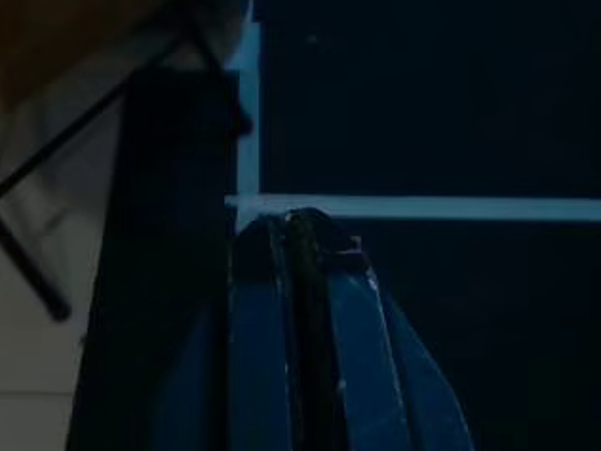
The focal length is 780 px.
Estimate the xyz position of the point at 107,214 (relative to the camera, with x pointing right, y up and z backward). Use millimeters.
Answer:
(-273, 17, -1094)

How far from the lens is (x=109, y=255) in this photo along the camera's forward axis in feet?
3.43

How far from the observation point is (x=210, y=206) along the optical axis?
1.11 m

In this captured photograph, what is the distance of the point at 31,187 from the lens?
112.0 cm

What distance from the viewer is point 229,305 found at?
8.2cm

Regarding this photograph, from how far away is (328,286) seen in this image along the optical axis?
81 millimetres

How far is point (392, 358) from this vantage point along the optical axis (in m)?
0.08

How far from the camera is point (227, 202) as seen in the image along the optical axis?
111.2 cm

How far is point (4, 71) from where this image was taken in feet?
2.00

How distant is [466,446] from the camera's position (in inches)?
2.92

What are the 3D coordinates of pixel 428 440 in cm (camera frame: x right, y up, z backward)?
(1.1, -1.8, -7.1)

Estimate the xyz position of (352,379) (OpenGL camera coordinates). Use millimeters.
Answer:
(5, -14, -73)
